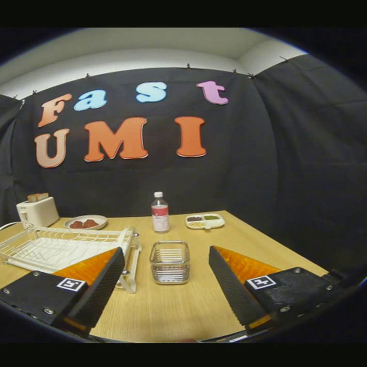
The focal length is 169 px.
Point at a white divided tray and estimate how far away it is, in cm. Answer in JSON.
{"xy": [205, 221], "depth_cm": 66.0}
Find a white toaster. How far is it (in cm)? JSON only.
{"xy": [38, 210], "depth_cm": 58.2}
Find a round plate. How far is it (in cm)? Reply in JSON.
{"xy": [86, 222], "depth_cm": 69.4}
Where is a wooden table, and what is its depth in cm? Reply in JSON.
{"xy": [161, 309], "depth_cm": 23.7}
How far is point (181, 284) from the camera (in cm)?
30.9
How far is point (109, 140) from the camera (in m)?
0.828
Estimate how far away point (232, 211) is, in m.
0.866
